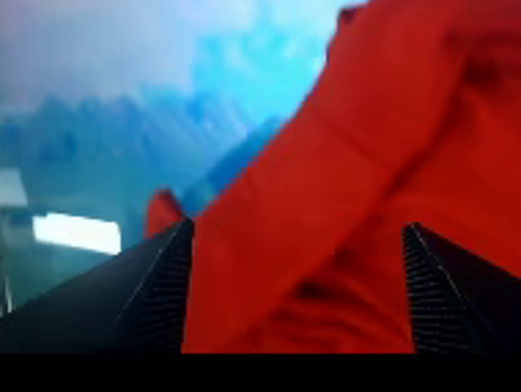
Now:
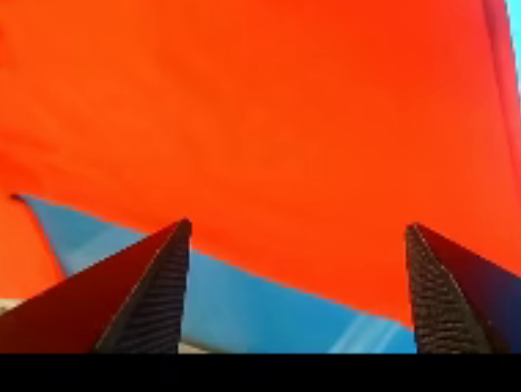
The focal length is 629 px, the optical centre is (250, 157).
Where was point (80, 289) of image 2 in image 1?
on the gripper
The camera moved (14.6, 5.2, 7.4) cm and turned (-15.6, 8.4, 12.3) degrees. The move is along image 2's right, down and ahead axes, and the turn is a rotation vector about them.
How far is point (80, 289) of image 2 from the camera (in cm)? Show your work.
In image 1: it moves with the camera, so can't triangulate
Estimated depth ~ 12.8 cm
